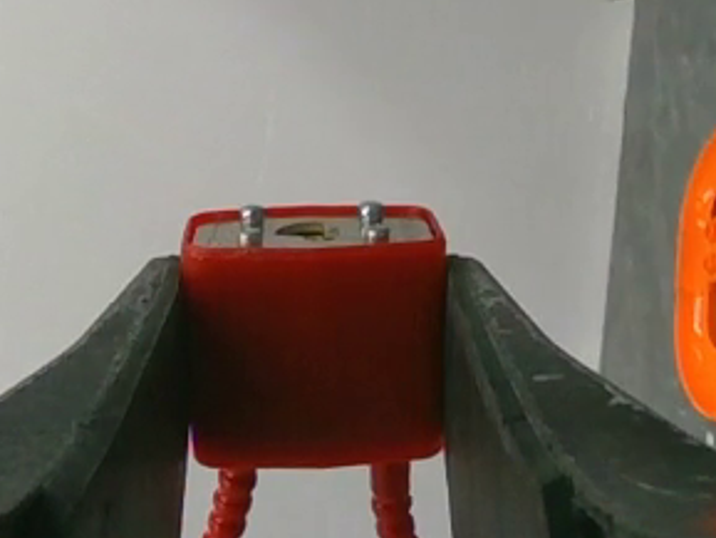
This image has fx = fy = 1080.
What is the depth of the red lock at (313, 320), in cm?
13.7
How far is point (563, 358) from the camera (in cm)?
10.5
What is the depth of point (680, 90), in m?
0.642
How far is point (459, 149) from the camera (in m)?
0.733
